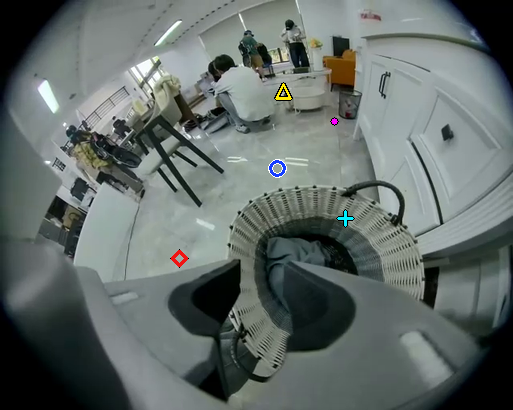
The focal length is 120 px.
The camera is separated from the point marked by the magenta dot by 101 cm.
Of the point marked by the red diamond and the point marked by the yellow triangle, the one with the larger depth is the point marked by the yellow triangle.
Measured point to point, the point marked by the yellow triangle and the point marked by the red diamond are 299 cm apart.
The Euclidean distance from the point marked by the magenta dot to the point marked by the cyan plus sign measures 128 cm.
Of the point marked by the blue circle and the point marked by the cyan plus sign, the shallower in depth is the point marked by the cyan plus sign.
